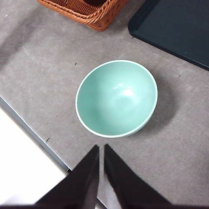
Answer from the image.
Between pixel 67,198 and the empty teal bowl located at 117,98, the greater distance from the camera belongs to the empty teal bowl located at 117,98.
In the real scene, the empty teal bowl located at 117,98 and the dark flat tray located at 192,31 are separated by 171mm, point to point.
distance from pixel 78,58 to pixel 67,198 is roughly 354mm
